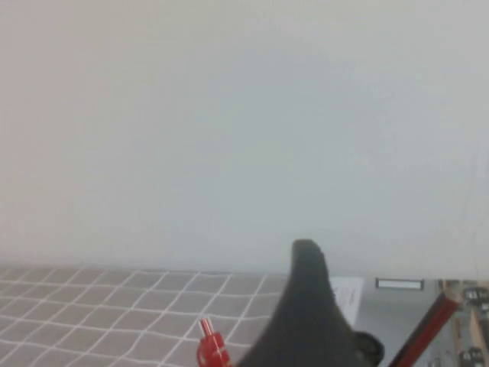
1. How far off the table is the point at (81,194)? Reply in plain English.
The point at (81,194) is 0.108m above the table.
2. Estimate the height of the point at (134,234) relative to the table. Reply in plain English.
The point at (134,234) is 0.047m above the table.
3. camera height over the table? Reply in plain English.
The camera is 0.277m above the table.
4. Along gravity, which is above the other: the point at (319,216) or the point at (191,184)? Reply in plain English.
Of the point at (319,216) and the point at (191,184), the point at (191,184) is higher.
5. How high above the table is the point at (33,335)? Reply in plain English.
Relative to the table, the height of the point at (33,335) is 0.000m.
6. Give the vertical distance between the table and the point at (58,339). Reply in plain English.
Measured up from the table, the point at (58,339) is at 0.000m.
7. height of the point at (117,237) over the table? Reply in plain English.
Relative to the table, the height of the point at (117,237) is 0.041m.
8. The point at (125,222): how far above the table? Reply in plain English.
Measured up from the table, the point at (125,222) is at 0.064m.
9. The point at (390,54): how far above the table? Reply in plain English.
Measured up from the table, the point at (390,54) is at 0.223m.
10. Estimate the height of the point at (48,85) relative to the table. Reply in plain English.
The point at (48,85) is 0.255m above the table.
